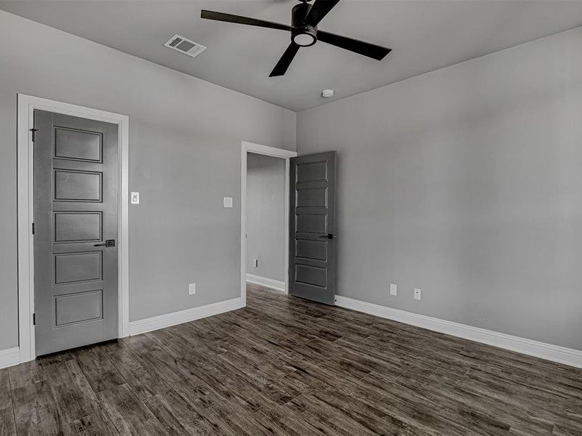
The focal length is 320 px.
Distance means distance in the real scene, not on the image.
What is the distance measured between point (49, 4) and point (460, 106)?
12.8 ft

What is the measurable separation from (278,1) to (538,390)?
3572 mm

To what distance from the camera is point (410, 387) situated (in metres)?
2.42

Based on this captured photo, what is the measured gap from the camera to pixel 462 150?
343 cm

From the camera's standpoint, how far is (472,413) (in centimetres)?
211

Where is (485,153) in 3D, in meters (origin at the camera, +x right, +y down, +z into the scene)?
(2.01, -0.66, 3.25)

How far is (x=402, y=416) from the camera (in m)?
2.08

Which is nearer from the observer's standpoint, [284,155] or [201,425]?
[201,425]

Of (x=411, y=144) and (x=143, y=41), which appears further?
(x=411, y=144)

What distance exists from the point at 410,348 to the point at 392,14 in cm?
302

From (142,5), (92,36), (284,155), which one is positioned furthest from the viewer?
(284,155)

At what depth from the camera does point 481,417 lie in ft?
6.78

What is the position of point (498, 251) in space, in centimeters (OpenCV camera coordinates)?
(208, 33, 316)

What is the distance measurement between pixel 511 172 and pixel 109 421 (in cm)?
388

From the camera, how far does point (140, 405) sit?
7.26 feet

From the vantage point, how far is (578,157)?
2.76 metres

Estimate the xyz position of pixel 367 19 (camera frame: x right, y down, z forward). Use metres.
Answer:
(0.65, -1.68, 2.69)

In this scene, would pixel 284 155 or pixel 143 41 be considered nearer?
pixel 143 41

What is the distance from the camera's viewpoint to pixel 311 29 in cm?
219

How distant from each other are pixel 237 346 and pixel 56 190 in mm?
2224

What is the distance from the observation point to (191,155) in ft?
12.9

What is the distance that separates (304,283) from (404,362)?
2202 mm

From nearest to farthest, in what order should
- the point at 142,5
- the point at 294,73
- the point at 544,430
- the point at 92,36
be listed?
1. the point at 544,430
2. the point at 142,5
3. the point at 92,36
4. the point at 294,73
